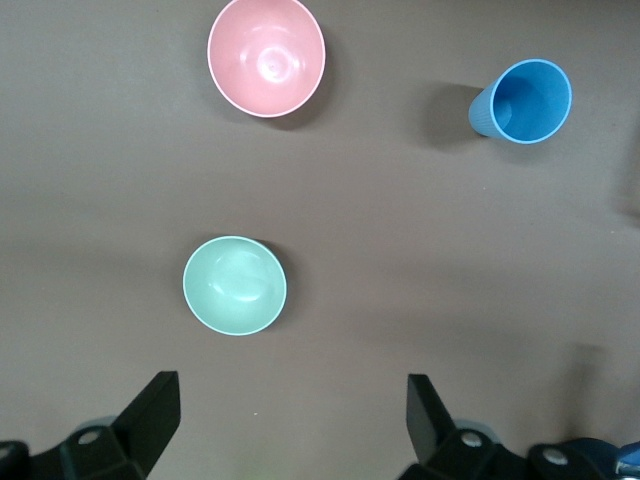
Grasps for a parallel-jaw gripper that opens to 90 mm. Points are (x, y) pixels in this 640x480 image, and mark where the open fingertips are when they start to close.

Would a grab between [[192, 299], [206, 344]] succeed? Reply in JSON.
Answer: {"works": false, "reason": "finger_hits_object"}

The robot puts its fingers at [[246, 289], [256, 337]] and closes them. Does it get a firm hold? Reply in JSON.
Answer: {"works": true}

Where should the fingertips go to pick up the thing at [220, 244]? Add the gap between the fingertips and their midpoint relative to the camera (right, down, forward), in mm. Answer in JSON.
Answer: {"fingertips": [[221, 337], [247, 287]], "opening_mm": 85, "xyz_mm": [-123, 99, 540]}

